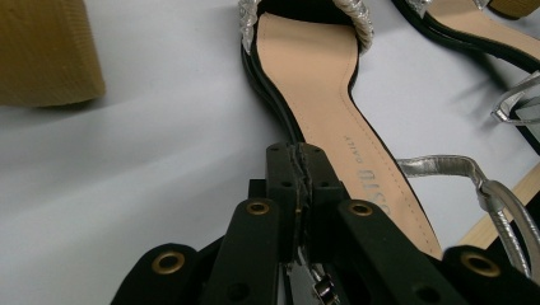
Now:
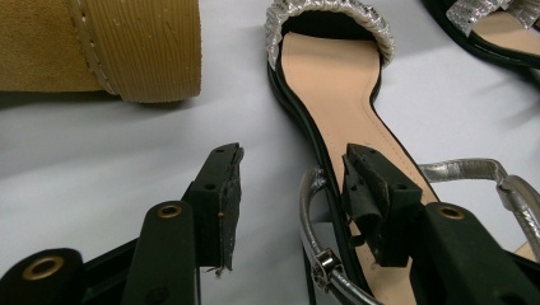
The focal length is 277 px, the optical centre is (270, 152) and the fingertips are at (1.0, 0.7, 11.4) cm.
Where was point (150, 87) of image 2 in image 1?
[20, 92]
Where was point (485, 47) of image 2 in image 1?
[439, 30]
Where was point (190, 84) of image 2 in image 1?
[79, 86]
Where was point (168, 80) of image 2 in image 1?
[42, 83]
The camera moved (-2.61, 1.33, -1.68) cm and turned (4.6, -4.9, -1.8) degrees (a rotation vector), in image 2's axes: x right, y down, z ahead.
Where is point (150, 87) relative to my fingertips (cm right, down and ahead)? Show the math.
Same point in image 1: (20, 92)
Lens distortion: small
With the camera's turn undone = (20, 92) rotated by (-4.6, 4.9, 1.8) degrees = (65, 111)
Shift in x = 65 - 150 = -85 px
Pixels from centre = 65 - 270 = -205 px
Depth = (focal length · move right - pixels from centre · move ahead) / shift = (277 · (-2.61) - (-205) · (-1.68)) / (-85) = (-722.97 - 344.4) / (-85) = -1067.37 / (-85) = 12.6 cm
Right of the camera = (x - centre x) · depth / focal length = (150 - 270) · 12.6 / 277 = -5.5 cm
Down from the camera = (y - centre y) · depth / focal length = (87 - 152) · 12.6 / 277 = -3.0 cm
From the fingertips = (right, down, depth) - fingertips = (-5.5, -3.0, 12.6) - (1.0, 0.7, 11.4) = (-6.5, -3.7, 1.2) cm
Between the fingers? no
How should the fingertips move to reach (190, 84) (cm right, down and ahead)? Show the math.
Same point in image 1: (79, 86)
Lens distortion: small
With the camera's turn undone = (79, 86) rotated by (-4.6, 4.9, 1.8) degrees = (116, 107)
Shift in x = 116 - 190 = -74 px
Pixels from centre = 116 - 270 = -154 px
Depth = (focal length · move right - pixels from centre · move ahead) / shift = (277 · (-2.61) - (-154) · (-1.68)) / (-74) = (-722.97 - 258.72) / (-74) = -981.69 / (-74) = 13.3 cm
Right of the camera = (x - centre x) · depth / focal length = (190 - 270) · 13.3 / 277 = -3.8 cm
Down from the camera = (y - centre y) · depth / focal length = (84 - 152) · 13.3 / 277 = -3.3 cm
From the fingertips = (right, down, depth) - fingertips = (-3.8, -3.3, 13.3) - (1.0, 0.7, 11.4) = (-4.8, -4.0, 1.9) cm
Between the fingers? no
